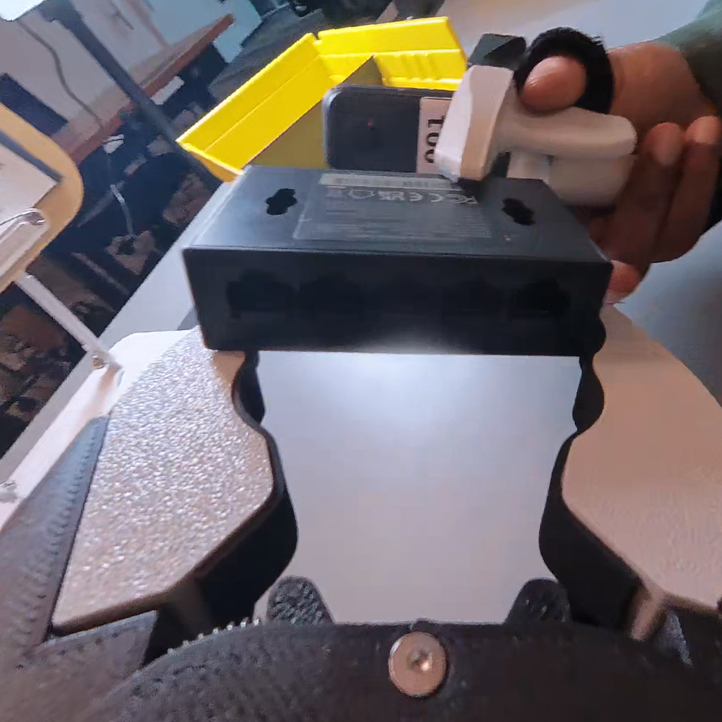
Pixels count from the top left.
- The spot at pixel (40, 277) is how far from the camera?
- 187.7 cm.
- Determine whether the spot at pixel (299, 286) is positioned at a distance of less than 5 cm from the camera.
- No.
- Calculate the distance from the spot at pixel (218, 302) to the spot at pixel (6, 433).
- 229.8 cm.
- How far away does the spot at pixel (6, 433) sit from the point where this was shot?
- 199.6 cm.
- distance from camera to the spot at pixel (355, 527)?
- 27.2 cm.
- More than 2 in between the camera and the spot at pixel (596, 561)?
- Yes.
